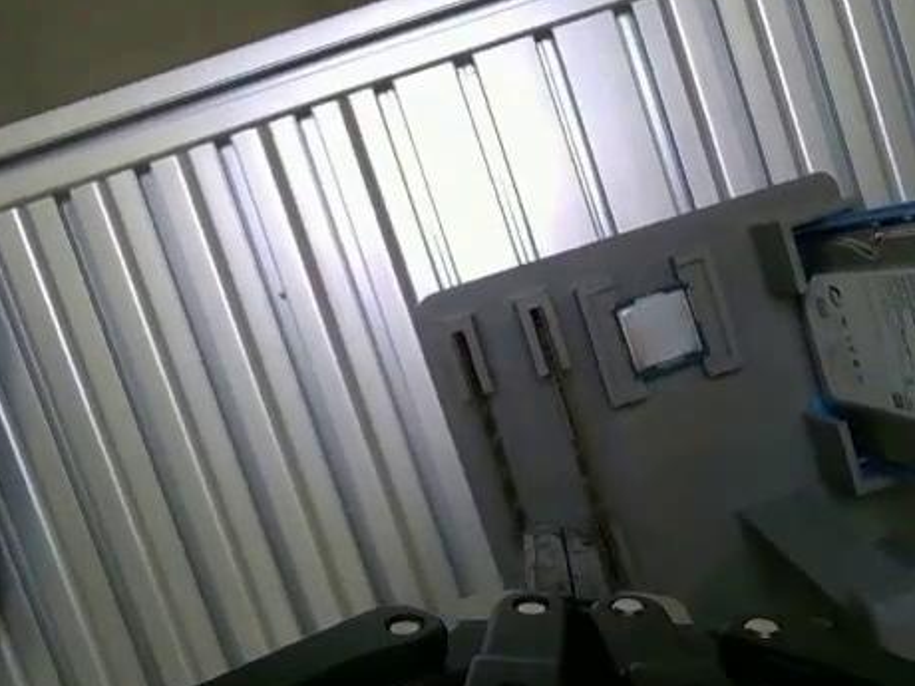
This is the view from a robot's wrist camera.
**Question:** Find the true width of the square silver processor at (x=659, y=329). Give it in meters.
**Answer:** about 0.032 m

